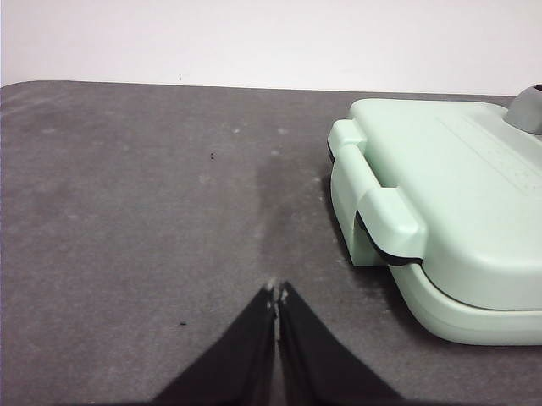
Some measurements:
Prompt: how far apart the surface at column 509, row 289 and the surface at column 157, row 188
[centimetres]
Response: About 31.3 cm

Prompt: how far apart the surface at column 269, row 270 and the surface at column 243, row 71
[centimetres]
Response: About 47.9 cm

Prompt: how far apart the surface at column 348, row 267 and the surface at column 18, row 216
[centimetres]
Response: About 28.6 cm

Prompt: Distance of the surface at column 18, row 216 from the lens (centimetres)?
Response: About 33.6 cm

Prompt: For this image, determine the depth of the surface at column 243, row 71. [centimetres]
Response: About 67.9 cm

